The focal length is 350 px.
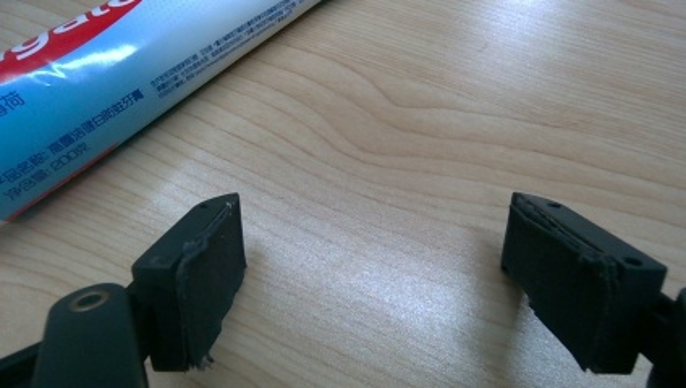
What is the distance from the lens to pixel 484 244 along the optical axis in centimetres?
10.9

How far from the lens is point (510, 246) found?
0.09 metres

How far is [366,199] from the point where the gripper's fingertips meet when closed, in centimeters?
0.6

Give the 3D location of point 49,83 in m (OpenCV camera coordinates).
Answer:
(-0.082, -0.031, 0.098)

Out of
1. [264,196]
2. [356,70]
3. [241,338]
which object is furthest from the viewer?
[356,70]

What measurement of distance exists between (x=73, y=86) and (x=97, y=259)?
52 millimetres

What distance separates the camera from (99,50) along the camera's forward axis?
105 mm

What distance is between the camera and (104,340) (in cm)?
4.8

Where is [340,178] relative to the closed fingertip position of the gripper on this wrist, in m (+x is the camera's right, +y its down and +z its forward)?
(-0.009, -0.012, 0.008)

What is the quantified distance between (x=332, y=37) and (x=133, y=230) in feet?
0.36

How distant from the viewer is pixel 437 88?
13.9 cm

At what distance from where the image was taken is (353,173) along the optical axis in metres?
0.12

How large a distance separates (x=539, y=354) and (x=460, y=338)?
0.02 metres

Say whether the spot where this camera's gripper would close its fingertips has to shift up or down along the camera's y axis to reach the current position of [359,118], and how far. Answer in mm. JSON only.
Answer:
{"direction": "up", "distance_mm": 35}

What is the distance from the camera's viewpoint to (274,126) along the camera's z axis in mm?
131

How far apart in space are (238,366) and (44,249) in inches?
2.86

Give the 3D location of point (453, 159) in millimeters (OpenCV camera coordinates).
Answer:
(39, -12, 123)

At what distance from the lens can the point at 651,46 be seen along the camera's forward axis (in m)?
0.15

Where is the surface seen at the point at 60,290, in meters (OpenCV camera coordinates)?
(-0.083, 0.028, 0.103)

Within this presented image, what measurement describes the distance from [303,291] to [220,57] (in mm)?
91

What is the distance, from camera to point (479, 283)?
103mm

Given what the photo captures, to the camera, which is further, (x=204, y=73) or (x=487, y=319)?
(x=204, y=73)

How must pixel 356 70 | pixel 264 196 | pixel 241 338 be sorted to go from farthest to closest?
pixel 356 70, pixel 264 196, pixel 241 338

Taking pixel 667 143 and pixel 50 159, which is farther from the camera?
pixel 667 143

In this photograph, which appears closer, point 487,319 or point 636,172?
point 487,319

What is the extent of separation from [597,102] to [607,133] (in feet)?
0.05

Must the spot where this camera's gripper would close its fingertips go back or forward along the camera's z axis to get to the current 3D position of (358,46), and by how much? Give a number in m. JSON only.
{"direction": "forward", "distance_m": 0.039}
